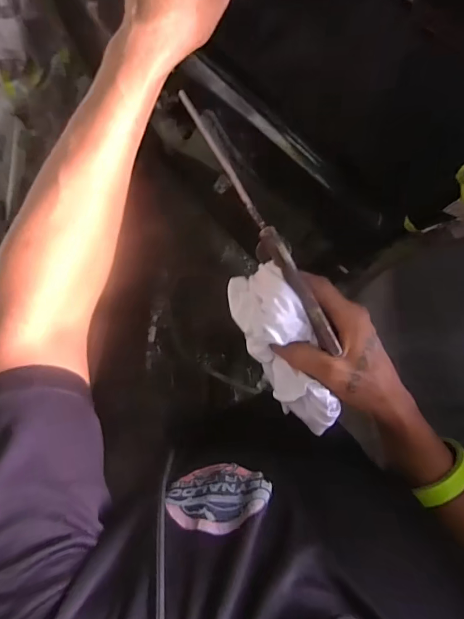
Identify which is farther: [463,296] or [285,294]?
[463,296]

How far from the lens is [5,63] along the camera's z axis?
927 mm

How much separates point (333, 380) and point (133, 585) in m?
0.215

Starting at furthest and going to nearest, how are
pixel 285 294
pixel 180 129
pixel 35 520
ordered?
pixel 180 129 > pixel 285 294 > pixel 35 520

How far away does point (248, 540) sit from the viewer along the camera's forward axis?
244 millimetres

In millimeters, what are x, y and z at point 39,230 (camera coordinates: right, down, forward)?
(-142, -58, 289)

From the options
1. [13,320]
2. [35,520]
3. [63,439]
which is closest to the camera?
[35,520]

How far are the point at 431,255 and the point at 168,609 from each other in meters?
0.877

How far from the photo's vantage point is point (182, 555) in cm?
23.6

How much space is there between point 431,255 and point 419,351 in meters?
0.223

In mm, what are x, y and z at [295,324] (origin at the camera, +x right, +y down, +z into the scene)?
(56, 14, 350)

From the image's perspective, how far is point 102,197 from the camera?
0.311m

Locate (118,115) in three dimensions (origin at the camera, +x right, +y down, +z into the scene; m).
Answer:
(-0.087, -0.149, 0.303)

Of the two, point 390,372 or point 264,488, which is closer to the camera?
point 264,488

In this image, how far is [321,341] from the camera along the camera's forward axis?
0.352 m

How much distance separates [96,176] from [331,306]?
0.224 metres

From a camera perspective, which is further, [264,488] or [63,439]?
[264,488]

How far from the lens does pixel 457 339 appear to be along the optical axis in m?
0.819

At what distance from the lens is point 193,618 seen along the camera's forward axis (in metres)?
0.201

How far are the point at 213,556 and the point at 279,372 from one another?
176mm

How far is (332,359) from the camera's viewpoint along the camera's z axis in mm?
345

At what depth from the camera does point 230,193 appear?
3.176 feet

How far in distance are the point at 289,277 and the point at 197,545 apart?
8.48 inches
